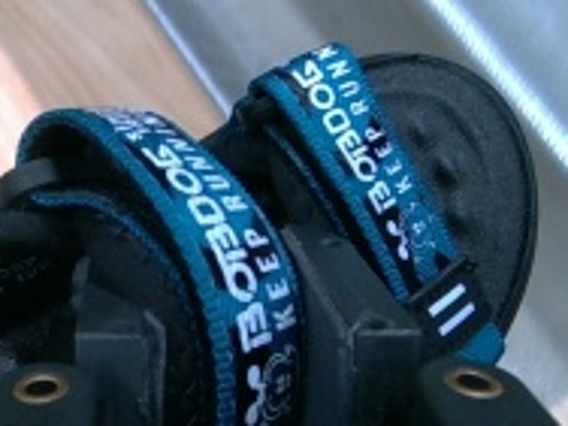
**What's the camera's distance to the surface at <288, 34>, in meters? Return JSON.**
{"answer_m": 0.404}

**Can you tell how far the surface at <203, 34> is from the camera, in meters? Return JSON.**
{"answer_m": 0.393}

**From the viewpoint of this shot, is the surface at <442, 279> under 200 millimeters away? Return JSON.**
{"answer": true}

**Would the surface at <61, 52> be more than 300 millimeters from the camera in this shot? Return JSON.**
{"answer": true}

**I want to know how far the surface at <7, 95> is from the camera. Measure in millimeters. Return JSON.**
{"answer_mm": 360}

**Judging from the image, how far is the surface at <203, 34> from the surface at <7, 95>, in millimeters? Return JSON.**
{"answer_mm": 121}

